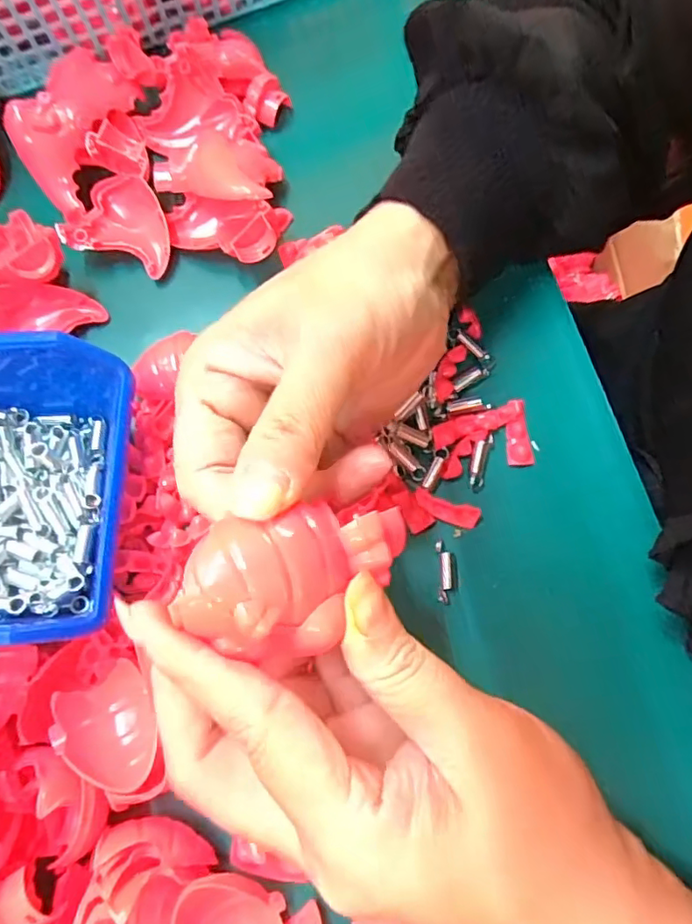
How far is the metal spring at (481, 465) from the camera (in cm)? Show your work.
Opposite edges: (488, 433), (474, 491)
Physical span ≈ 2.7 cm
Span in the image = √((488 - 474)² + (491 - 433)²) = 60 px
Focal length ≈ 580 px
Distance from the camera = focal length × physical span / span in the image = 580 × 2.7 / 60 = 26.1 cm
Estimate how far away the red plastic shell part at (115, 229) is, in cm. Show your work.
Opposite edges: (57, 225), (167, 267)
Physical span ≈ 6.5 cm
Span in the image = √((167 - 57)² + (267 - 225)²) = 118 px
Distance from the camera = focal length × physical span / span in the image = 580 × 6.5 / 118 = 31.9 cm
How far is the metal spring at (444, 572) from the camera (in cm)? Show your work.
Opposite edges: (441, 540), (446, 604)
Physical span ≈ 2.8 cm
Span in the image = √((446 - 441)² + (604 - 540)²) = 64 px
Distance from the camera = focal length × physical span / span in the image = 580 × 2.8 / 64 = 25.4 cm
